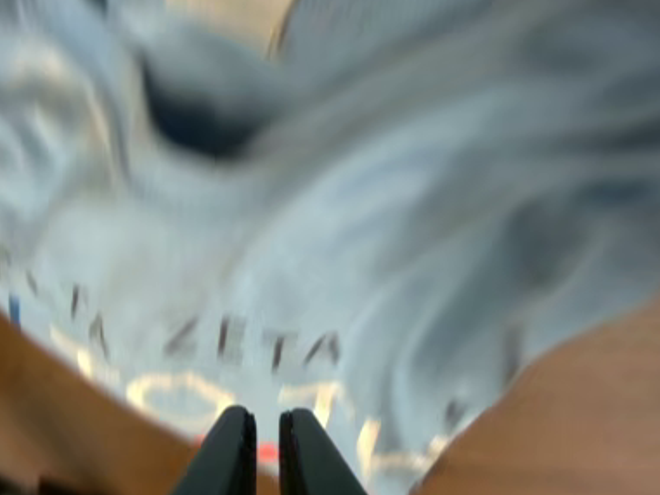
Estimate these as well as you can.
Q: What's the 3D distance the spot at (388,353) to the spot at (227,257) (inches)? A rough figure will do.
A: About 2 in
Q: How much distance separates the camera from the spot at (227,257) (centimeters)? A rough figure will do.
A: About 16 cm
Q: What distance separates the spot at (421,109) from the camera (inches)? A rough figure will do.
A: About 5 in
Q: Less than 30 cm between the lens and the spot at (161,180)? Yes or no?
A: Yes
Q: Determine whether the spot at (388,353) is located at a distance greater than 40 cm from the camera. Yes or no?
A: No
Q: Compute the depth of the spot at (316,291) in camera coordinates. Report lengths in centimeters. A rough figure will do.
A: About 16 cm
